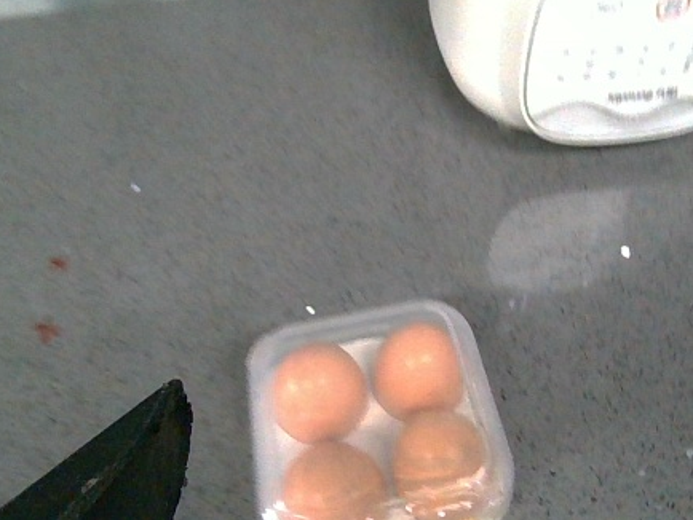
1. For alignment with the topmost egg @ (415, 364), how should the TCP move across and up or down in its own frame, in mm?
Right by 2 mm / down by 99 mm
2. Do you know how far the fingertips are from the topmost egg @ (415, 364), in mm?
Approx. 168 mm
